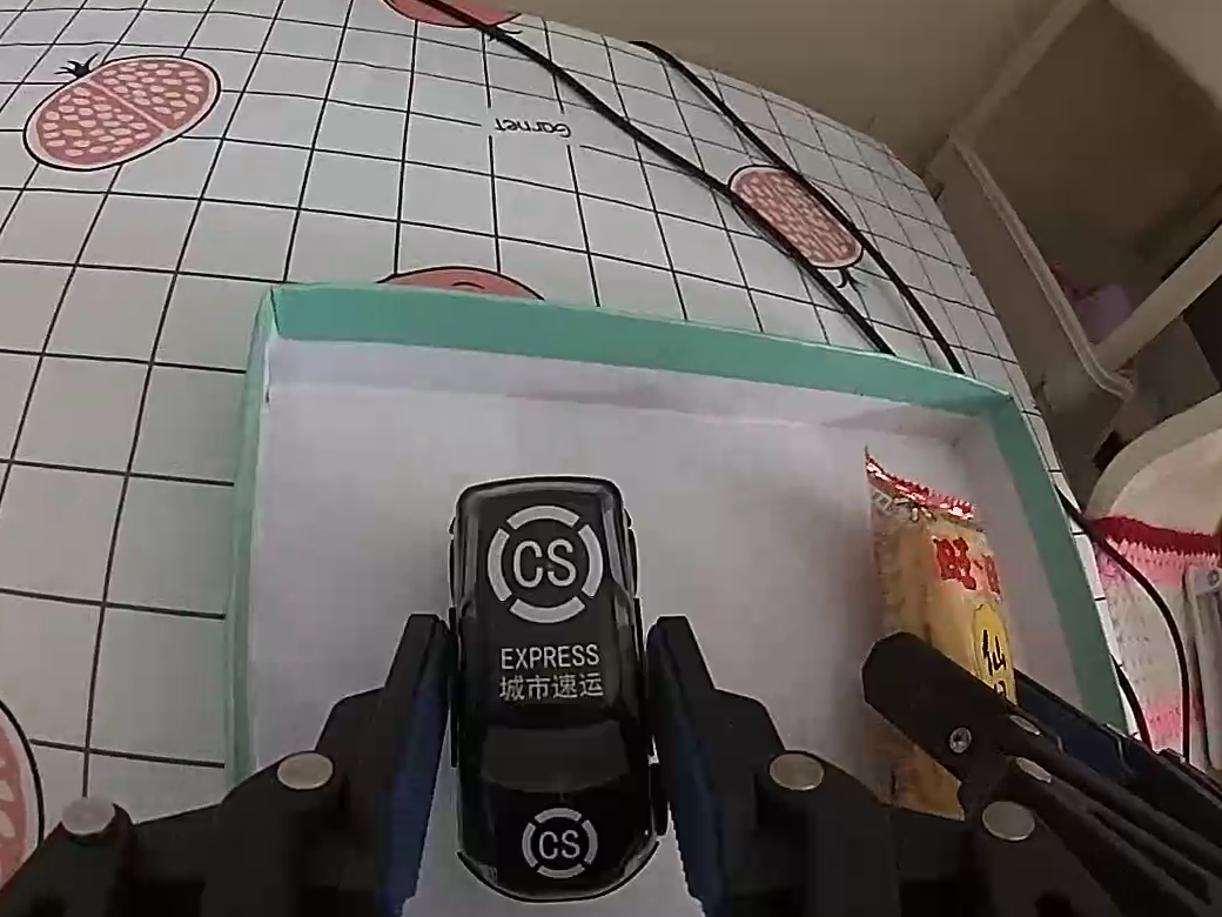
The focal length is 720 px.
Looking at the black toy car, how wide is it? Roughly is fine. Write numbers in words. Twenty-nine millimetres.
